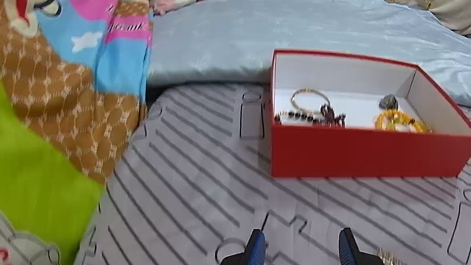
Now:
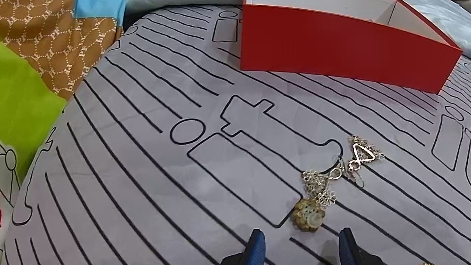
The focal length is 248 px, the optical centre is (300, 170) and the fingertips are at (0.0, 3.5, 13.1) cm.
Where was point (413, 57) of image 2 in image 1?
[435, 153]
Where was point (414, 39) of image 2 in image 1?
[437, 138]
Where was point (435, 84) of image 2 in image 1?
[455, 170]
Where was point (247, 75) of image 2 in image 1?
[279, 185]
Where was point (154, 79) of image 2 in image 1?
[188, 188]
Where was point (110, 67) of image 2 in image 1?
[141, 164]
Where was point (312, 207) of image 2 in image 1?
out of view
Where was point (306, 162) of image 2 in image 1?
out of view
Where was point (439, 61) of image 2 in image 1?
[460, 151]
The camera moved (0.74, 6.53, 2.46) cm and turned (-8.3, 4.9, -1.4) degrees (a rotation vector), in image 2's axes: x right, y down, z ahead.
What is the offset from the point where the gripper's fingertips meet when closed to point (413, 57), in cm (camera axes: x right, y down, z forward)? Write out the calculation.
In image 1: (435, 153)
Lens distortion: too large to triangulate
Depth by eye ≈ 21.2 cm
Right of the camera ≈ 11.3 cm
Down from the camera ≈ -11.3 cm
From the fingertips = (right, down, depth) − fingertips = (11.3, -11.3, 21.2) − (0.0, 3.5, 13.1) = (11.3, -14.8, 8.1) cm
Between the fingers? no
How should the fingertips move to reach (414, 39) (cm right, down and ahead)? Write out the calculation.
In image 1: (437, 138)
Lens distortion: too large to triangulate
Depth by eye ≈ 19.3 cm
Right of the camera ≈ 10.7 cm
Down from the camera ≈ -12.3 cm
From the fingertips = (right, down, depth) − fingertips = (10.7, -12.3, 19.3) − (0.0, 3.5, 13.1) = (10.7, -15.8, 6.2) cm
Between the fingers? no
